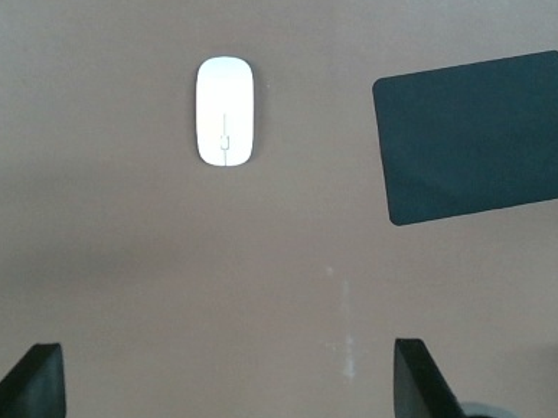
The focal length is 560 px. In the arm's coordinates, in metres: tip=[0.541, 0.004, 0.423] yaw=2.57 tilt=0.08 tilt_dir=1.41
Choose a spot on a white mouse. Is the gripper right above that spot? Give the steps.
White mouse: pixel (225, 77)
Spot straight below the gripper: (243, 136)
Offset right in the image ~ -0.016 m
Offset up in the image ~ 0.061 m
Image right, in the arm's axes = (cos(yaw), sin(yaw)) = (cos(2.57), sin(2.57)) = (-0.841, 0.541)
Image up, in the arm's axes = (-sin(yaw), cos(yaw)) = (-0.541, -0.841)
Move = offset right * image right + offset up * image up = -0.016 * (-0.841, 0.541) + 0.061 * (-0.541, -0.841) = (-0.020, -0.060) m
New position = tip + move = (0.541, 0.004) + (-0.020, -0.060) = (0.521, -0.056) m
Distance to move = sqrt((-0.020)**2 + (-0.060)**2) = 0.063 m
Lined up (within 0.02 m)? 0.063 >= 0.02, so no
